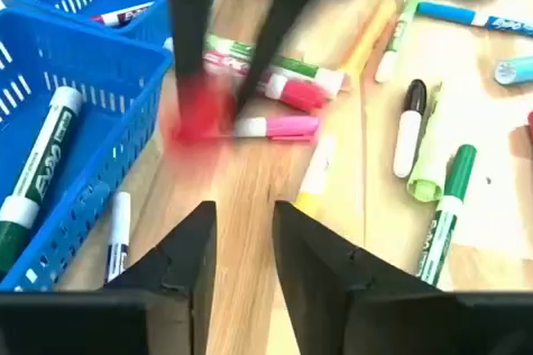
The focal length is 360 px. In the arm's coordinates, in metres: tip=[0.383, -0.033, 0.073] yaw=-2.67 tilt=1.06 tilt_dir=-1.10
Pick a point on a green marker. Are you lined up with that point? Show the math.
Green marker: pixel (20, 203)
Where the gripper would land if lowered vertically: (235, 310)
Error right in the image ~ -0.107 m
Error up in the image ~ 0.042 m
Image right, in the arm's axes = (cos(yaw), sin(yaw)) = (cos(-2.67), sin(-2.67)) = (-0.891, -0.454)
Image up, in the arm's axes = (-sin(yaw), cos(yaw)) = (0.454, -0.891)
Move = error right * image right + error up * image up = -0.107 * (-0.891, -0.454) + 0.042 * (0.454, -0.891) = (0.114, 0.011) m
Goal = tip + move = (0.383, -0.033) + (0.114, 0.011) = (0.497, -0.022) m
Distance to move = sqrt(0.114**2 + 0.011**2) = 0.115 m
Lined up (within 0.02 m)? 0.115 >= 0.02, so no
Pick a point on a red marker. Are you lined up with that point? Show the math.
Red marker: pixel (196, 119)
Where the gripper would land if lowered vertically: (235, 310)
Error right in the image ~ -0.015 m
Error up in the image ~ 0.029 m
Image right, in the arm's axes = (cos(yaw), sin(yaw)) = (cos(-2.67), sin(-2.67)) = (-0.891, -0.454)
Image up, in the arm's axes = (-sin(yaw), cos(yaw)) = (0.454, -0.891)
Move = error right * image right + error up * image up = -0.015 * (-0.891, -0.454) + 0.029 * (0.454, -0.891) = (0.027, -0.019) m
Goal = tip + move = (0.383, -0.033) + (0.027, -0.019) = (0.410, -0.052) m
Distance to move = sqrt(0.027**2 + (-0.019)**2) = 0.033 m
Lined up (within 0.02 m)? 0.033 >= 0.02, so no
